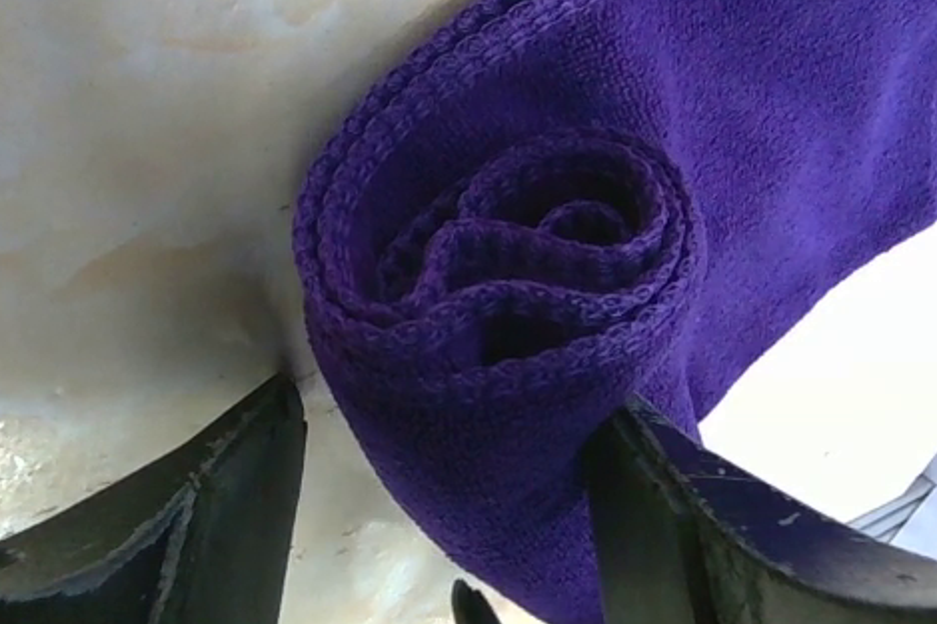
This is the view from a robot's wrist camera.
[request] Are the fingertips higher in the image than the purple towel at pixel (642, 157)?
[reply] no
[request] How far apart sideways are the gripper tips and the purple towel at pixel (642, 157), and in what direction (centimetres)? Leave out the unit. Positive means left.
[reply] -3.1
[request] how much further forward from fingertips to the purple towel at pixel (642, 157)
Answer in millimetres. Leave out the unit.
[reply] 17
